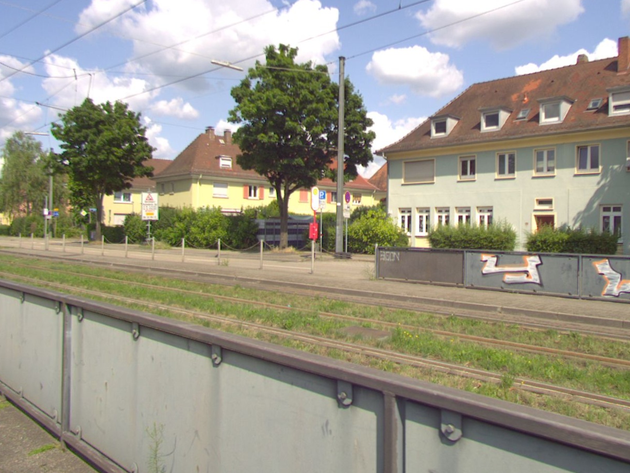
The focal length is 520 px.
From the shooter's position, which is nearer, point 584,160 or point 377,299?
point 377,299

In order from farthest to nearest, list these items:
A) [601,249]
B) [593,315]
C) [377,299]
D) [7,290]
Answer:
[601,249] > [7,290] > [377,299] > [593,315]

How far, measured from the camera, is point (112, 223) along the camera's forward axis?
69.1 meters

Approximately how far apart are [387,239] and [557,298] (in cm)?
1878

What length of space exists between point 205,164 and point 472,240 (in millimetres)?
35051

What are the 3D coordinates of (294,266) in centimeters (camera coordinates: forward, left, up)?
(2587, 97, -142)

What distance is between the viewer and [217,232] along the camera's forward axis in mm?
36892

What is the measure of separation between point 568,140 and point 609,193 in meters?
3.23

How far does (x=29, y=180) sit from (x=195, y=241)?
53.0m

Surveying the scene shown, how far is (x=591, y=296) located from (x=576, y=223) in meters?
16.6

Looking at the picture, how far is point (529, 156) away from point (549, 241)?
245 inches

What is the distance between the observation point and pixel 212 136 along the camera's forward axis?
55.9m

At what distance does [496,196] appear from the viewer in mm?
27608

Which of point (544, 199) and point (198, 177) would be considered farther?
point (198, 177)

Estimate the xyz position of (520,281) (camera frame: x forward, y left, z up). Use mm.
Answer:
(10720, -4360, -924)

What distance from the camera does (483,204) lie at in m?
28.2

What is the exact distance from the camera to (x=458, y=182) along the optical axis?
29436 mm

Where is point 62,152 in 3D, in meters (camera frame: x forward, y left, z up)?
(48.39, 22.37, 7.39)

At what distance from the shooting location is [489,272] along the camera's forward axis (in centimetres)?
1127

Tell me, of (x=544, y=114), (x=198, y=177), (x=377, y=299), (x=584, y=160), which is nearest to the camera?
(x=377, y=299)

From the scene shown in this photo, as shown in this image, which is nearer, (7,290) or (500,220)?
(7,290)

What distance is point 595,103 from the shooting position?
2555 cm

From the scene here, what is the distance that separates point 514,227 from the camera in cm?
2690
